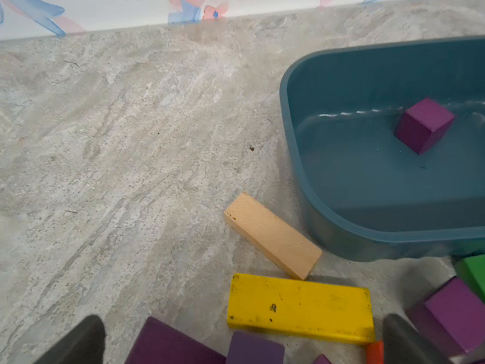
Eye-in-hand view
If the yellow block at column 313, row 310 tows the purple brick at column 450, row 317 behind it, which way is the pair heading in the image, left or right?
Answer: left
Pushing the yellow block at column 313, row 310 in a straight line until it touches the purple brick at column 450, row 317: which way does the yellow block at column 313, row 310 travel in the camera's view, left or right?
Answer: right
